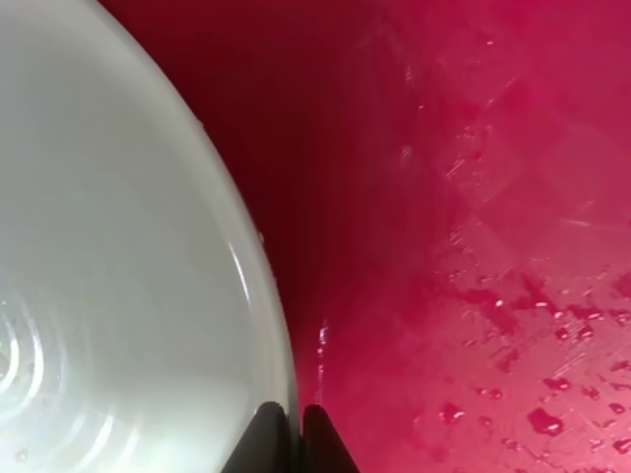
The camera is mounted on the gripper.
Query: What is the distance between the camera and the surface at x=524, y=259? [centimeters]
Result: Close to 9.6 cm.
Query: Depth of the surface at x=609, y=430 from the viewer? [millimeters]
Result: 101 mm, roughly.
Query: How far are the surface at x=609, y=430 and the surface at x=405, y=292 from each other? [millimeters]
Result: Straight line: 48 mm.
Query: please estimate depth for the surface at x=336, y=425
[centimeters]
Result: Its depth is about 11.3 cm.
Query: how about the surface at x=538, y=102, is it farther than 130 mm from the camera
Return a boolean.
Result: False
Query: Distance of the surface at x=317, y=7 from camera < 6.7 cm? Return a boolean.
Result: False
